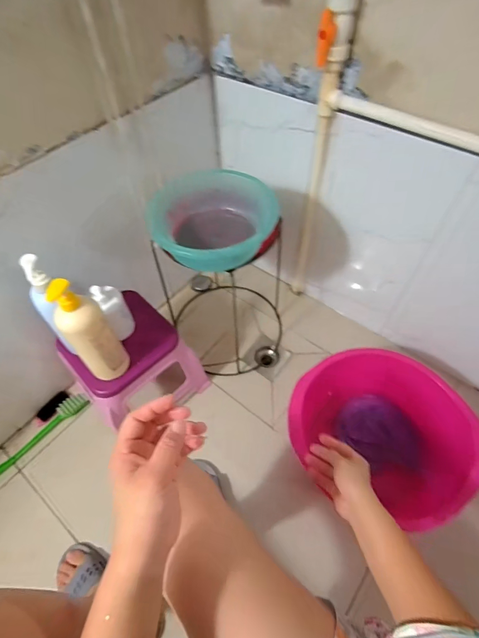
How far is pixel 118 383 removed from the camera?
0.776m

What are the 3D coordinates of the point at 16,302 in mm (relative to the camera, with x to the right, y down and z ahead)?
(-507, -37, 784)

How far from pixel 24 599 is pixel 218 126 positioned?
1.084 meters

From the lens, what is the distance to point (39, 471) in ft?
3.009

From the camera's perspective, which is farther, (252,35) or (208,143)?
(208,143)

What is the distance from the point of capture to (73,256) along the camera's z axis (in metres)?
0.891

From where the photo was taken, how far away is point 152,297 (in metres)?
1.145

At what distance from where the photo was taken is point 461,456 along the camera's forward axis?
0.766 m

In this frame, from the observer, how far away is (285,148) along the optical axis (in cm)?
101.8

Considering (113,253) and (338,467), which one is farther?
(113,253)

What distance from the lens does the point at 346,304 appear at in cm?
112.8

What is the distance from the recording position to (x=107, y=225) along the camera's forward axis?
0.937m

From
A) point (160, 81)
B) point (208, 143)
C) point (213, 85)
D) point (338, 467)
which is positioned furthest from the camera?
point (208, 143)

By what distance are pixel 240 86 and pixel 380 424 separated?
95.7 cm

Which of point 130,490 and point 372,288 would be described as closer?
point 130,490

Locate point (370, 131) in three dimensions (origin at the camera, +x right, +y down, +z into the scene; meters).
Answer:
(0.281, -0.402, 0.737)

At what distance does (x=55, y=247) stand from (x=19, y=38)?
1.327 feet

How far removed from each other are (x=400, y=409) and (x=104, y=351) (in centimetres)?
73.3

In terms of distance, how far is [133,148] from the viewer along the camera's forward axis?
2.631 ft

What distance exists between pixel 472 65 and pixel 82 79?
2.437ft

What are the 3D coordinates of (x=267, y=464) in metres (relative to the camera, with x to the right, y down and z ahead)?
(0.075, 0.395, 0.937)

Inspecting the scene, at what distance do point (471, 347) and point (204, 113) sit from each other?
1.058 metres

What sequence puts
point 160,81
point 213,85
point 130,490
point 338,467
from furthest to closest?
point 213,85 > point 160,81 > point 338,467 > point 130,490
